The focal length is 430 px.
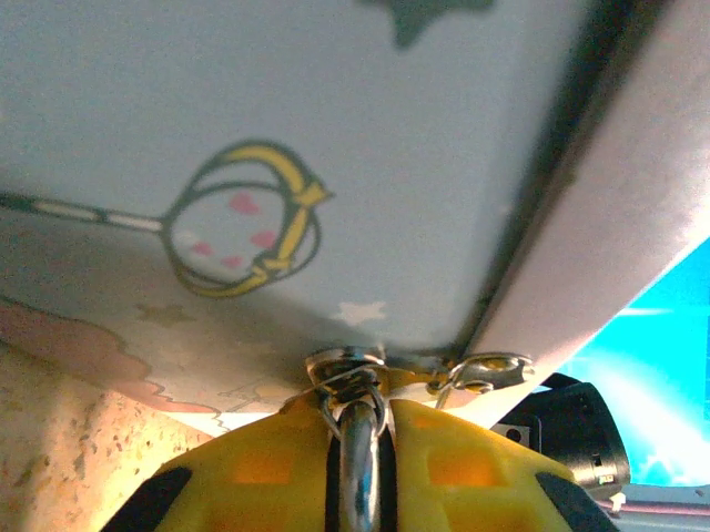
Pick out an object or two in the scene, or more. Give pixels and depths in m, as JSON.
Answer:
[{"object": "grey tin", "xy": [276, 134], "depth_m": 0.036}]

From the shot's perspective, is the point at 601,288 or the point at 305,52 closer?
the point at 305,52

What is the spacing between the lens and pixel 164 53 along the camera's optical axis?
3.0 centimetres

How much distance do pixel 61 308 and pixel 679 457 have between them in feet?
3.19

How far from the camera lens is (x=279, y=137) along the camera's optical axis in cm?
3.6

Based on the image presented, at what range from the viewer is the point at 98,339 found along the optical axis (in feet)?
0.23

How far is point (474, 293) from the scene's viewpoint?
58 mm

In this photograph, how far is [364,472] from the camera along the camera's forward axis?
0.06m

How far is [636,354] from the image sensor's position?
730 millimetres

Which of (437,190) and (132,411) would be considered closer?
(437,190)

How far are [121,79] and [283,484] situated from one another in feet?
0.18

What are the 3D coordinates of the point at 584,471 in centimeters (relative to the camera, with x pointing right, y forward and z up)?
(11.6, 21.6, -10.4)

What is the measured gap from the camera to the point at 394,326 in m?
0.07

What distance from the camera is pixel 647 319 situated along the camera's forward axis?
0.72 m

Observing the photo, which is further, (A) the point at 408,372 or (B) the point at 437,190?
(A) the point at 408,372

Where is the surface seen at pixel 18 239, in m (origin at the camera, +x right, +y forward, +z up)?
(-0.037, 0.046, 0.003)

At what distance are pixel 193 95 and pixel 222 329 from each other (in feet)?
0.14

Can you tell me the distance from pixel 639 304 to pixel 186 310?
2.736ft
